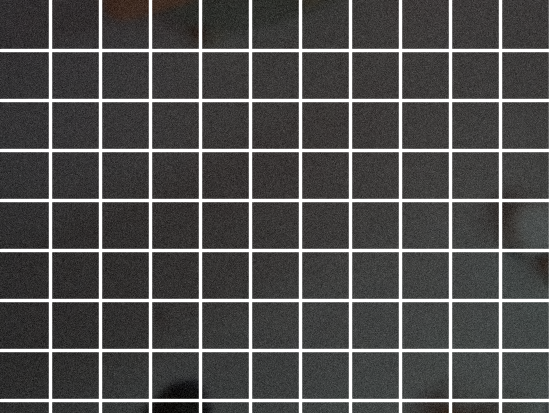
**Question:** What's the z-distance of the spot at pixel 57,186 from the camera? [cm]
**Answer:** 37.1 cm.

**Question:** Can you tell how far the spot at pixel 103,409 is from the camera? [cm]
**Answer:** 33.4 cm.

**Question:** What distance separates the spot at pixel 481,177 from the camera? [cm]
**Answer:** 34.1 cm.

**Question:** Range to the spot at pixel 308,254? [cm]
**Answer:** 34.2 cm.

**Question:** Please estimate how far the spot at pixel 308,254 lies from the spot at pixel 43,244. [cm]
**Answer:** 17.4 cm.

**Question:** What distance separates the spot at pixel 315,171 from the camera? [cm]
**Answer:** 35.5 cm.

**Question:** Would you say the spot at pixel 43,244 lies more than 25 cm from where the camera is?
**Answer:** Yes.

